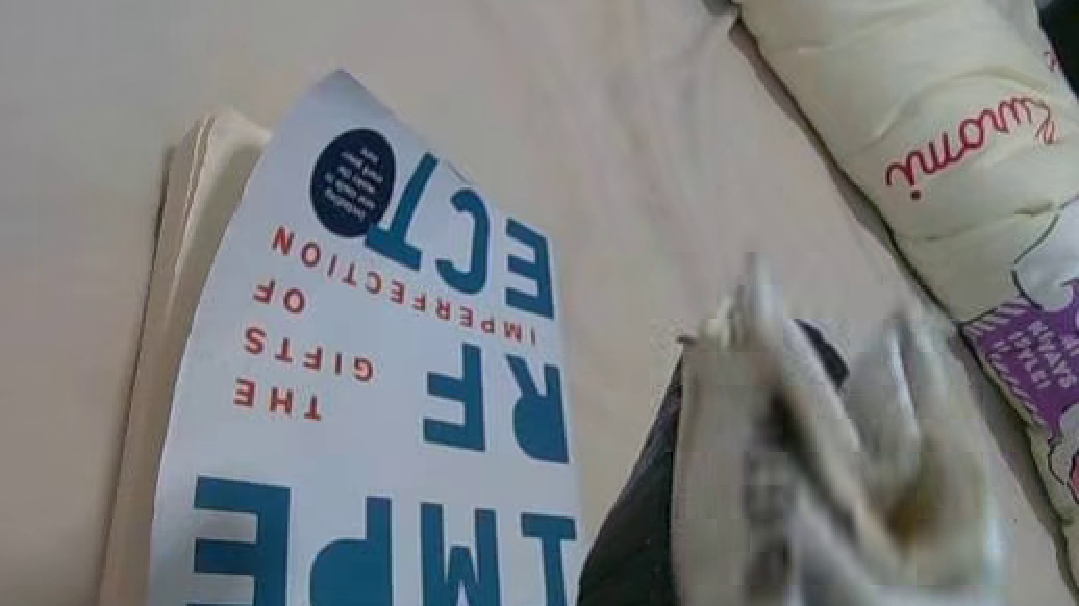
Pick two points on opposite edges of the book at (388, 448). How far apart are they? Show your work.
True size ≈ 14.3 cm
Opposite edges: (129, 419), (576, 469)
Size in the image = √((576 - 129)² + (469 - 419)²) = 450 px
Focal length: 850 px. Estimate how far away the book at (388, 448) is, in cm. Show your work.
Distance from the camera = focal length × true size / size in the image = 850 × 14.3 / 450 = 27.0 cm
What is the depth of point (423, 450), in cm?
26.5
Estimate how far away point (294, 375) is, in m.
0.240
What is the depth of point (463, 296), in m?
0.306
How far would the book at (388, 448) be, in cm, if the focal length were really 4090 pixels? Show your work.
Distance from the camera = focal length × true size / size in the image = 4090 × 14.3 / 450 = 130.0 cm
